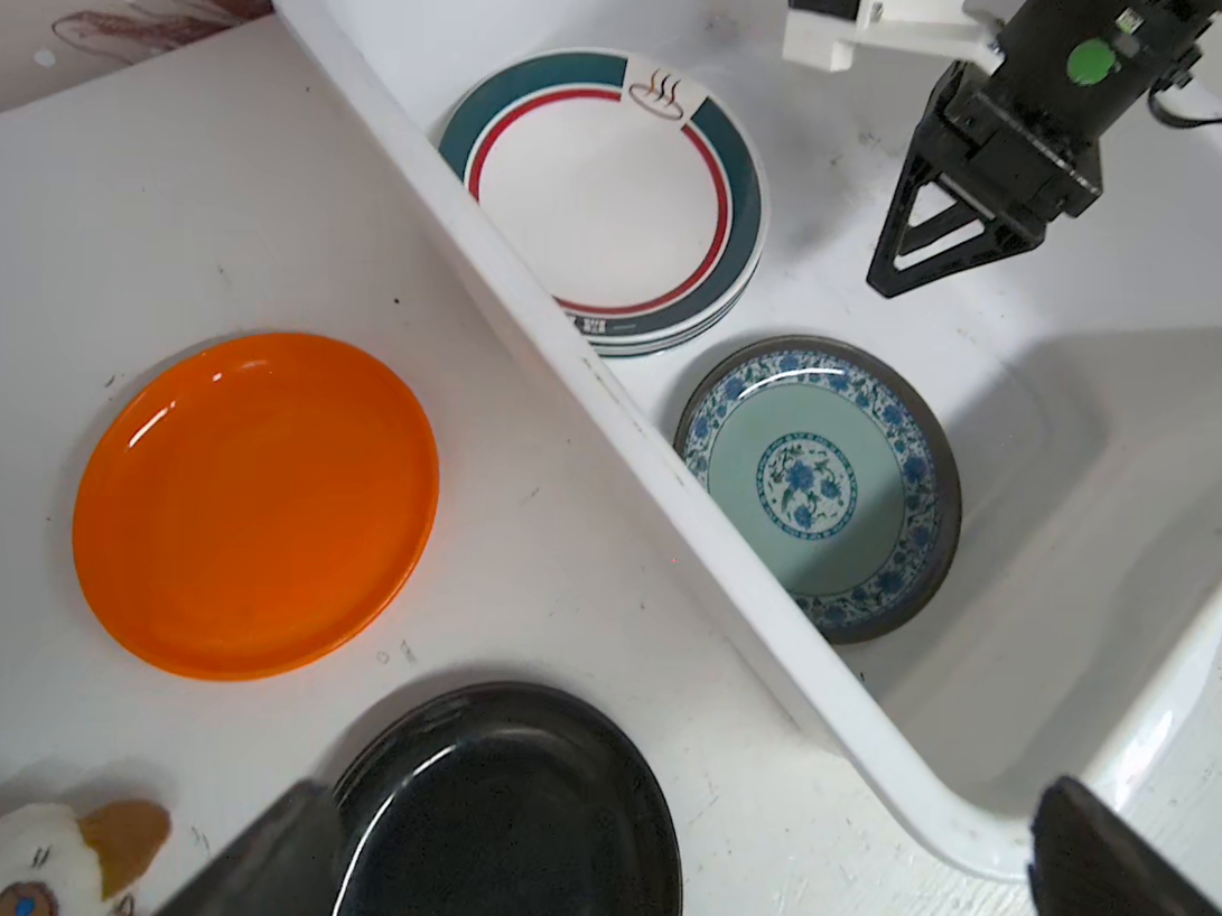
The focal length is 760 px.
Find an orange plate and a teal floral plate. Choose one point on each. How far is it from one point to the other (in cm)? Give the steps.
Orange plate: pixel (257, 498), depth ≈ 35.4 cm
Teal floral plate: pixel (810, 438), depth ≈ 40.9 cm
Offset in the image plane ≈ 26.9 cm
Depth offset = 40.9 - 35.4 = 5.5 cm
Total distance = sqrt(offset in the image plane^2 + depth offset^2) = sqrt(26.9^2 + 5.5^2) = 27.5 cm
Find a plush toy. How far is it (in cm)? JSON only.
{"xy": [3, 909], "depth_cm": 26.2}
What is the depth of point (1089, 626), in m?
0.30
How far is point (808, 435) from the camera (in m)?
0.41
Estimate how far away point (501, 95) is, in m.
0.43
